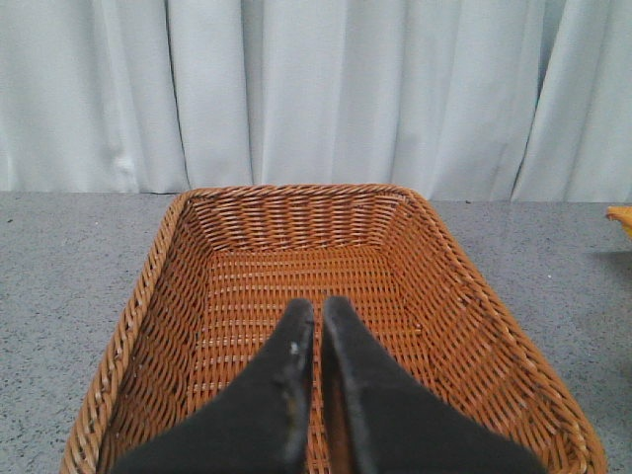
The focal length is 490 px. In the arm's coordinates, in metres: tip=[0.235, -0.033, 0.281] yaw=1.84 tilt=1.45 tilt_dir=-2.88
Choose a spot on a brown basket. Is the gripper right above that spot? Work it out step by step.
Brown basket: at (238, 251)
Going straight down, the gripper lands: below the image
Offset right in the image ≈ -0.060 m
Offset up in the image ≈ 0.330 m
Image right, in the arm's axes = (cos(yaw), sin(yaw)) = (cos(1.84), sin(1.84)) = (-0.266, 0.964)
Image up, in the arm's axes = (-sin(yaw), cos(yaw)) = (-0.964, -0.266)
Move = offset right × image right + offset up × image up = -0.060 × (-0.266, 0.964) + 0.330 × (-0.964, -0.266) = (-0.302, -0.146) m
Goal = tip + move = (0.235, -0.033) + (-0.302, -0.146) = (-0.067, -0.179) m
Length of the move = √((-0.302)² + (-0.146)²) = 0.335 m
Lined up (within 0.02 m)? 0.335 ≥ 0.02, so no
